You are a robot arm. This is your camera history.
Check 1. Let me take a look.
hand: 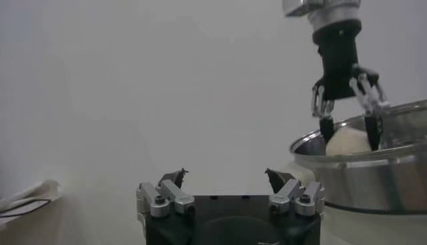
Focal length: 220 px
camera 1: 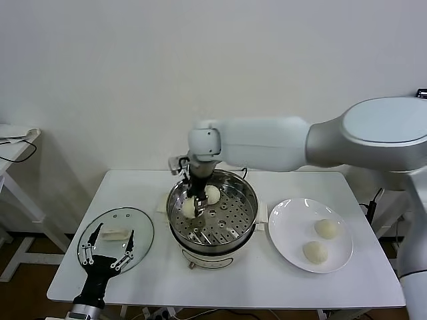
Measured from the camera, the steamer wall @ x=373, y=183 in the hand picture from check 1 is 24 cm away.
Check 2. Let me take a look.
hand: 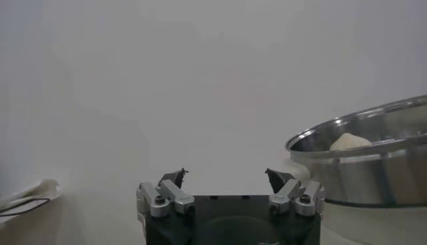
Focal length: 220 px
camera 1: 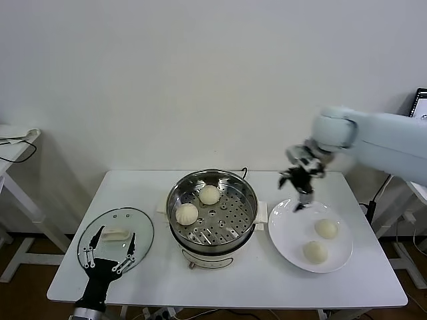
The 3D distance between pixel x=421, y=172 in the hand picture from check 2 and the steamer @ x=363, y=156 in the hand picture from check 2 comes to 5 cm.
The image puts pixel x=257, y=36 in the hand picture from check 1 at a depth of 63 cm.
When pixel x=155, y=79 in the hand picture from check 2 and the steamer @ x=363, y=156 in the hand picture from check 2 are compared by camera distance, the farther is pixel x=155, y=79 in the hand picture from check 2.
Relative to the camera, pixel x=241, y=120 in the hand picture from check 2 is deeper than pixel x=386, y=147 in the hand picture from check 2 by 42 cm.
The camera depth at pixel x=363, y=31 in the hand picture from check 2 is 66 cm.
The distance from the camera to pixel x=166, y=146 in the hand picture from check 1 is 65 cm.
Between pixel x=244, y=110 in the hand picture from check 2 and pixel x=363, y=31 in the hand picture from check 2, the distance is 44 cm.
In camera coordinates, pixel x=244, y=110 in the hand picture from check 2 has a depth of 65 cm.
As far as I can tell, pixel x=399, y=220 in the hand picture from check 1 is 23 cm from the camera.
